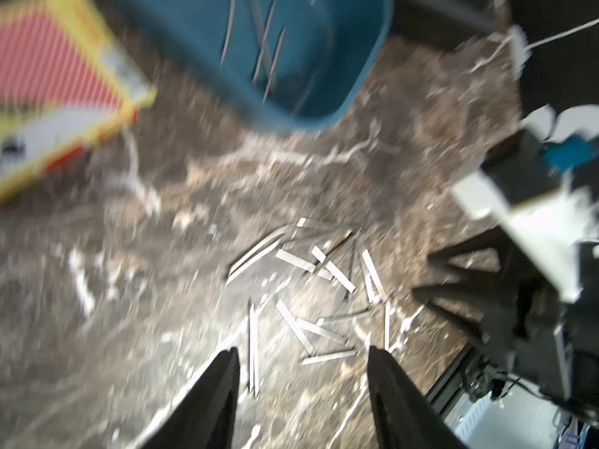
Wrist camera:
Tell me the distance between point (x=503, y=196) and point (x=483, y=296).
1) 38 mm
2) 64 mm
Answer: 2
Point (x=428, y=66) — depth?
1) 178 mm
2) 328 mm
Answer: 2
How far off is point (x=236, y=318) from whoever took this picture?
1) 779 mm
2) 219 mm
3) 510 mm
4) 334 mm
Answer: 2
is point (x=172, y=353) further away than 400 mm from cam
1) Yes
2) No
Answer: 2
Out of point (x=503, y=196) and point (x=483, y=296), which is closer in?
1) point (x=483, y=296)
2) point (x=503, y=196)
Answer: 2
Give me the depth of point (x=566, y=346).
1) 240 mm
2) 149 mm
Answer: 2
